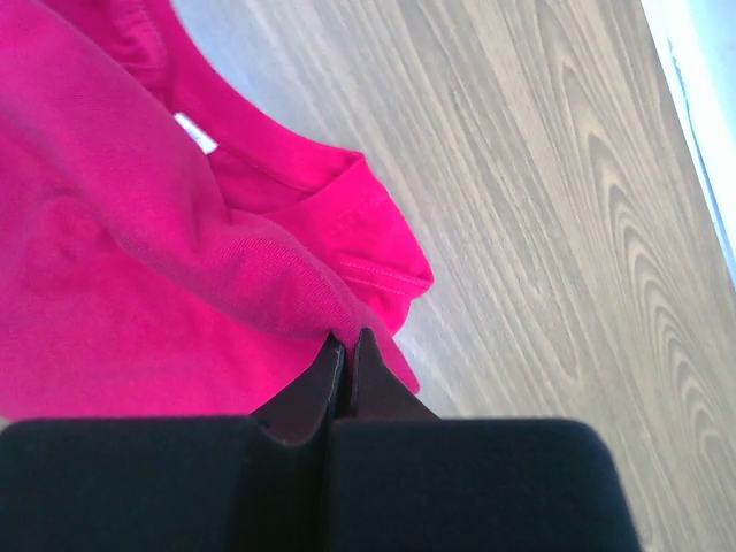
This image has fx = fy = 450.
Report the depth value at the spot at (x=602, y=366). Answer: 0.303m
Compute the depth of the spot at (x=416, y=408) in camera coordinates. Answer: 0.083m
So how far is the spot at (x=703, y=357) from the spot at (x=414, y=262)? Answer: 0.229m
